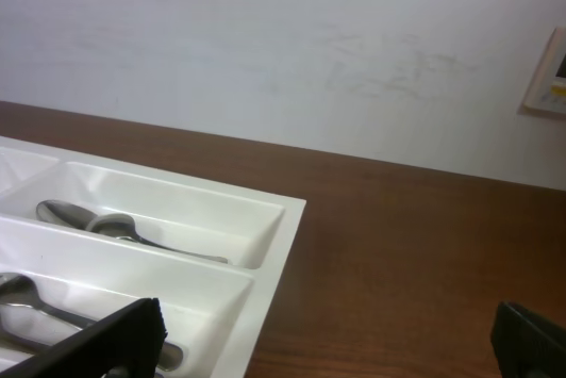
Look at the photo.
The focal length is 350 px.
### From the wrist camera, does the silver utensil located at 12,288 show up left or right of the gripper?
Left

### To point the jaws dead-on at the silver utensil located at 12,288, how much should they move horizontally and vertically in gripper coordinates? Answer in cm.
Left 24.6 cm, down 11.0 cm

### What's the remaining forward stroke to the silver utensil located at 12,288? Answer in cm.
~13.9 cm

